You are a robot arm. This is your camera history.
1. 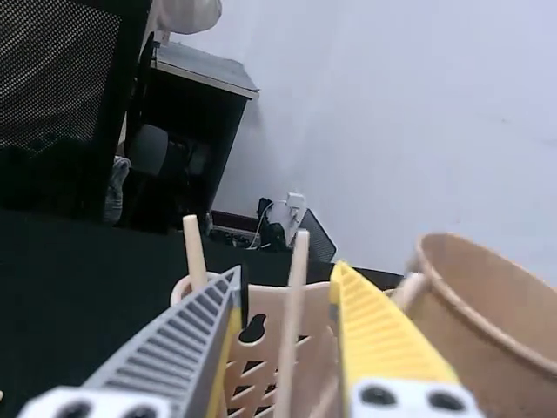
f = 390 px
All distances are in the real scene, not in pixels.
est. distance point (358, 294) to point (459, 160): 91.0 cm
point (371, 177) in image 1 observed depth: 118.0 cm
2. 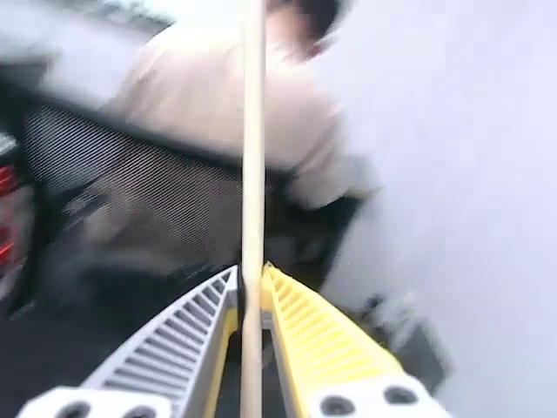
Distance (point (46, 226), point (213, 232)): 26.8 cm
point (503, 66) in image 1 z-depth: 85.3 cm
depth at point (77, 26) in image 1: 48.4 cm
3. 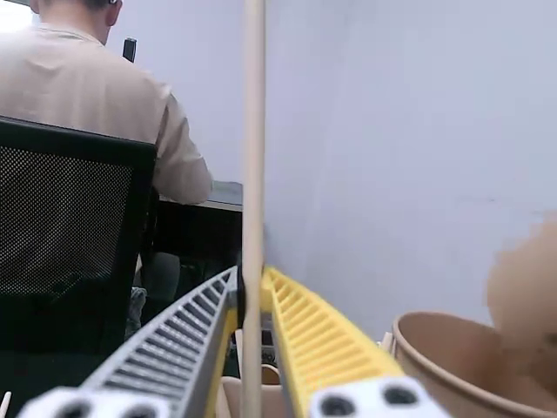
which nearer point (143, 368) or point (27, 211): point (143, 368)
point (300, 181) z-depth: 164.4 cm
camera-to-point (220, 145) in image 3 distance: 174.3 cm
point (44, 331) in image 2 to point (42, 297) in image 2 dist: 14.8 cm
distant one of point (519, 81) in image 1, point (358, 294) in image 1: point (519, 81) in image 1
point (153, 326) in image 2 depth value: 9.6 cm
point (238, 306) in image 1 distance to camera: 11.8 cm
